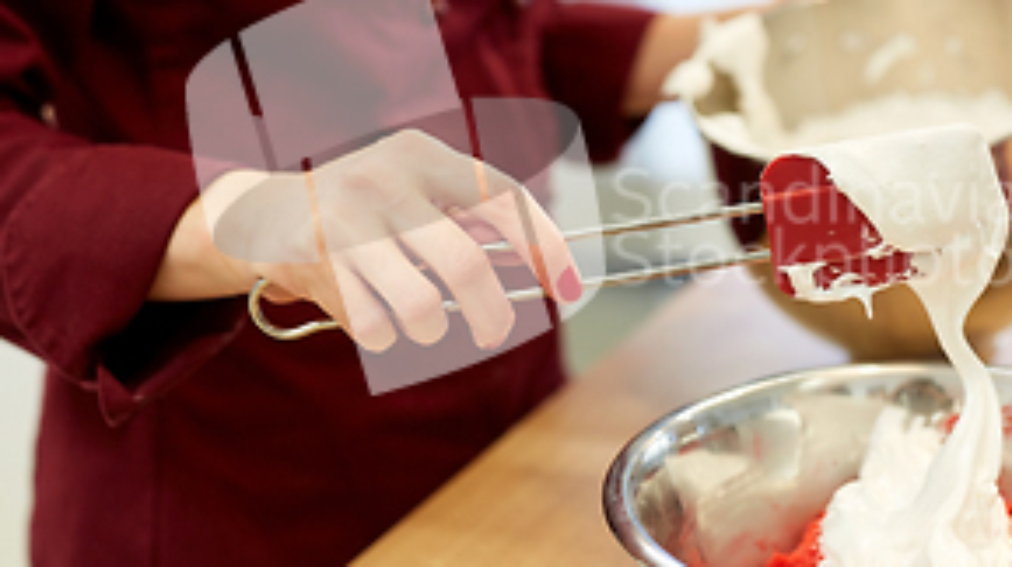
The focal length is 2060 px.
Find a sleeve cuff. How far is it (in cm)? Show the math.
Position in the image: (110, 274)
Endpoints: (82, 148), (141, 404)
Span in the image = sqrt((141 - 82)^2 + (404 - 148)^2) = 263 px
Real span: about 10.7 cm
Depth = focal length * real span / span in the image = 2060 * 10.7 / 263 = 83.8 cm
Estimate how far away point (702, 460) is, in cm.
83.8
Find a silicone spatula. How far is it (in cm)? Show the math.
Position in the image: (821, 229)
Endpoints: (761, 176), (884, 285)
Span in the image = sqrt((884 - 761)^2 + (285 - 176)^2) = 164 px
Real span: about 6.4 cm
Depth = focal length * real span / span in the image = 2060 * 6.4 / 164 = 80.4 cm
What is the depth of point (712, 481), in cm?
84.1
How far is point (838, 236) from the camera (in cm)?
80.6
